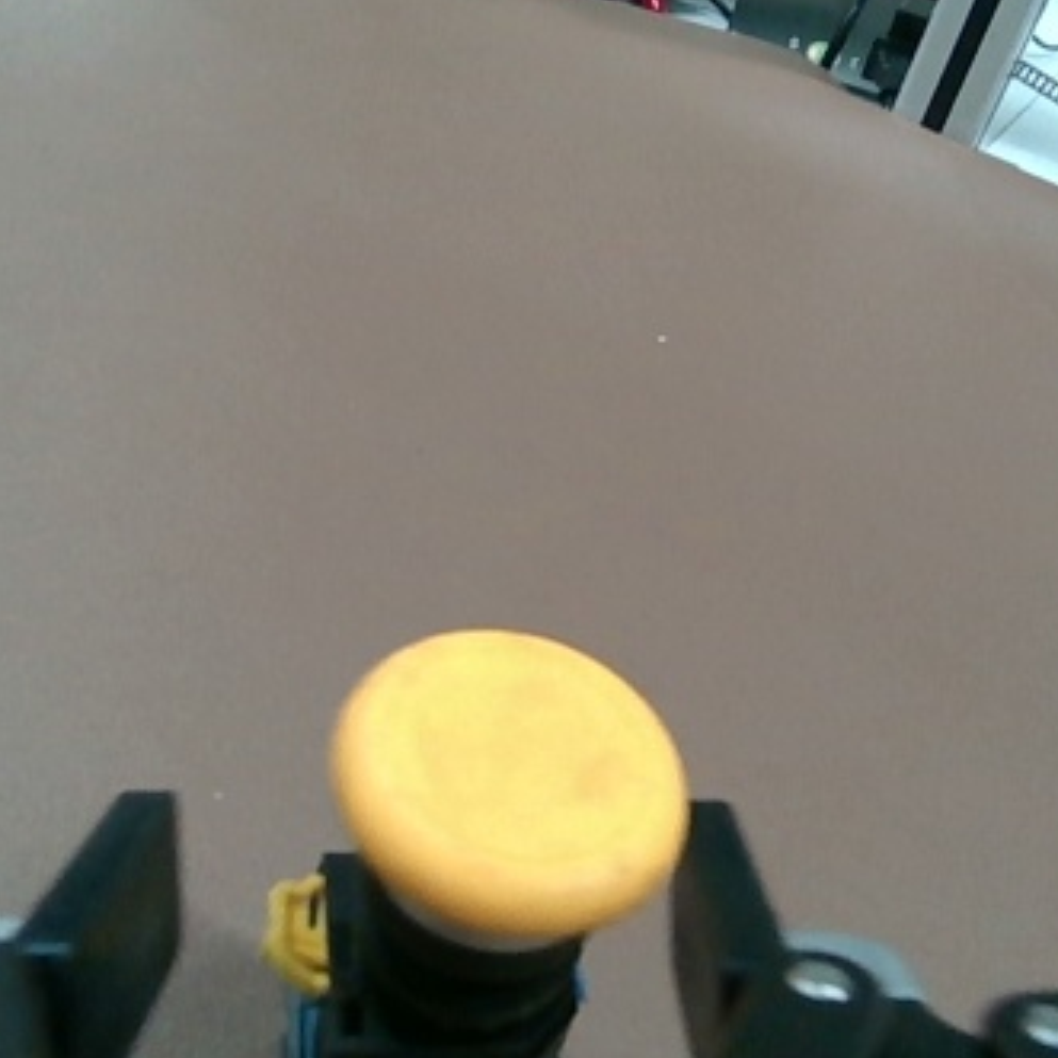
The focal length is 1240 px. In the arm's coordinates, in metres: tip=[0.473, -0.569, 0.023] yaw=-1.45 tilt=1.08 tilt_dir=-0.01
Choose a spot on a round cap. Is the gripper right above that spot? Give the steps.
Round cap: pixel (513, 781)
Spot straight below the gripper: (424, 901)
Gap right in the picture ≈ 0.001 m
Gap up in the picture ≈ -0.015 m (as if seen from straight overhead; perspective puts the point's pixel above the landing spot)
Picture right, in the arm's axes = (cos(yaw), sin(yaw)) = (cos(-1.45), sin(-1.45)) = (0.121, -0.993)
Picture up, in the arm's axes = (-sin(yaw), cos(yaw)) = (0.993, 0.121)
Move = gap right × picture right + gap up × picture up = 0.001 × (0.121, -0.993) + (-0.015) × (0.993, 0.121) = (-0.015, -0.003) m
New position = tip + move = (0.473, -0.569) + (-0.015, -0.003) = (0.458, -0.572) m
Length of the move = √((-0.015)² + (-0.003)²) = 0.015 m
Lined up (within 0.02 m)? 0.015 < 0.02, so yes
